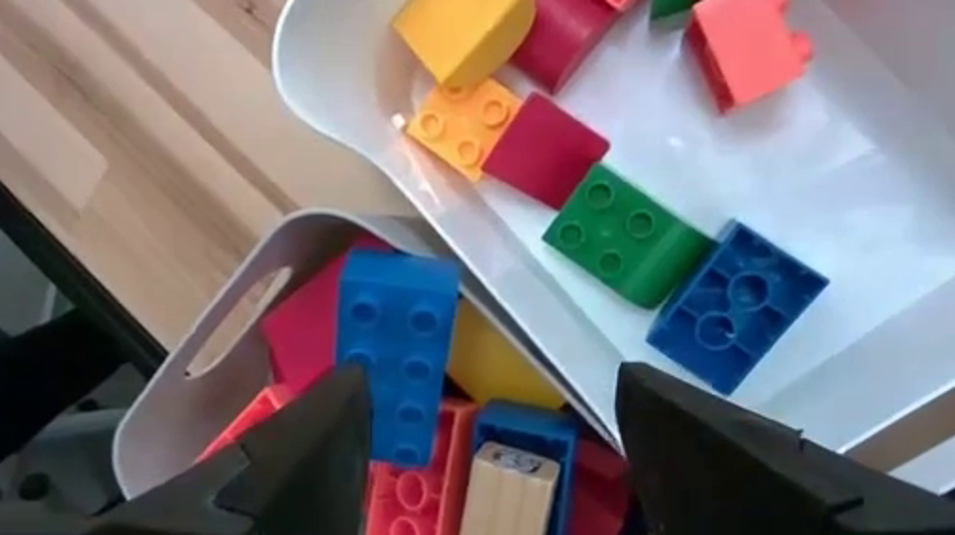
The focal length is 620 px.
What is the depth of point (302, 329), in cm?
21.1
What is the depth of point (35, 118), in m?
0.303
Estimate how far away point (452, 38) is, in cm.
19.0
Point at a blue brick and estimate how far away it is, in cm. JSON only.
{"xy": [521, 425], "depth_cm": 20.0}
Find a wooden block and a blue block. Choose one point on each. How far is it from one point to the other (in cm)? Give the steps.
Wooden block: pixel (511, 486), depth ≈ 18.8 cm
Blue block: pixel (728, 315), depth ≈ 19.9 cm
Offset in the image plane ≈ 8.8 cm
Depth offset = 19.9 - 18.8 = 1.1 cm
Straight-line distance = √(offset in the image plane² + depth offset²) = √(8.8² + 1.1²) = 8.9 cm
